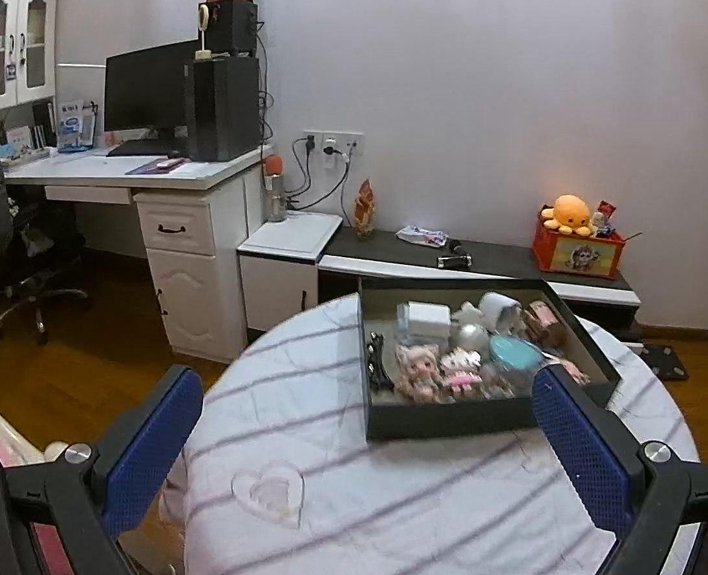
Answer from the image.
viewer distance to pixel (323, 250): 1.4 meters
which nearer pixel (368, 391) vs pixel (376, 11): pixel (368, 391)
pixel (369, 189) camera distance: 1.5 meters
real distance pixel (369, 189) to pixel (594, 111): 1.0 meters
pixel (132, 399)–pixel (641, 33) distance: 2.4 meters
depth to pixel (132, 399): 1.3 meters
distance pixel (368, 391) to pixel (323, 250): 1.1 meters
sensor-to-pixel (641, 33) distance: 1.0 meters
